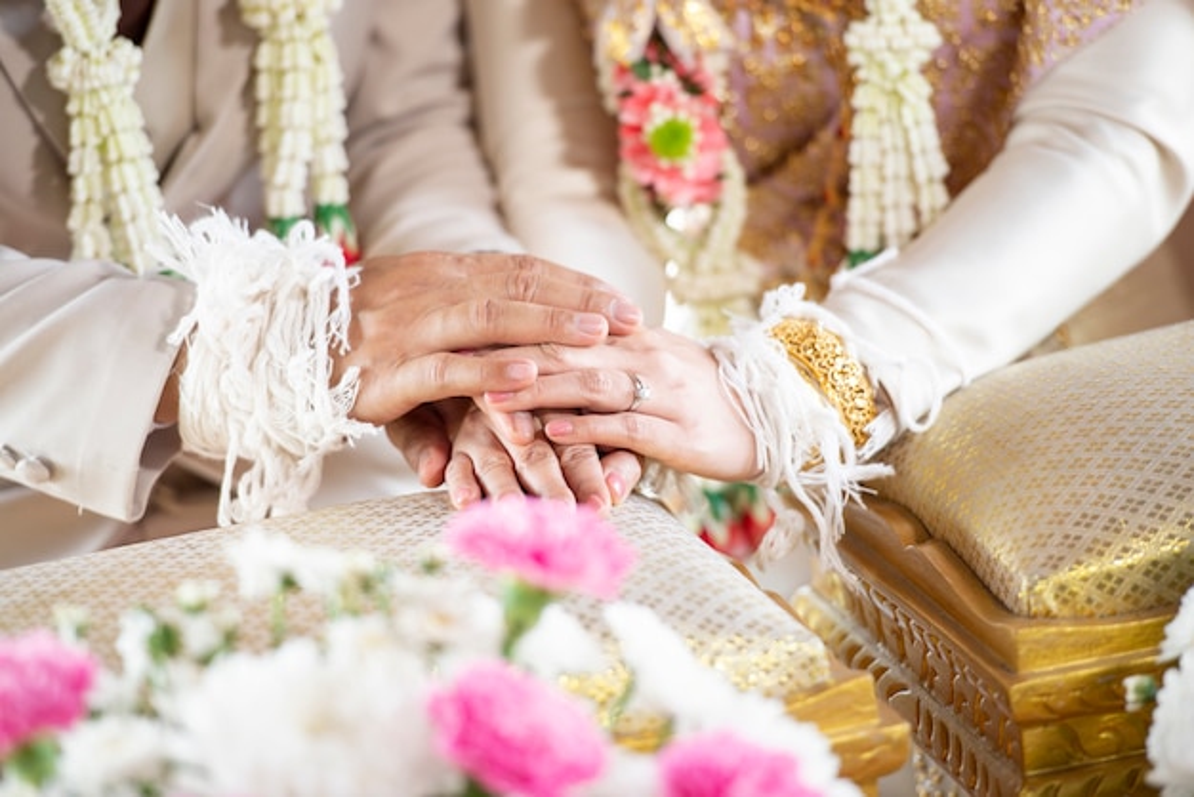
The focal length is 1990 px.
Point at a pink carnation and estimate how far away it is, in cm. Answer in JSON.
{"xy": [544, 544], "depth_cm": 65.9}
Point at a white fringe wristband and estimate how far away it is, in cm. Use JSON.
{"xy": [262, 357], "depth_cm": 106.4}
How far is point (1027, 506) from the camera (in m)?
0.991
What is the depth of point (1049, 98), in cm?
124.3
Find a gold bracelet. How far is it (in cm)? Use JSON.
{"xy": [830, 370], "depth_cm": 110.6}
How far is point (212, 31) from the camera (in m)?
1.279
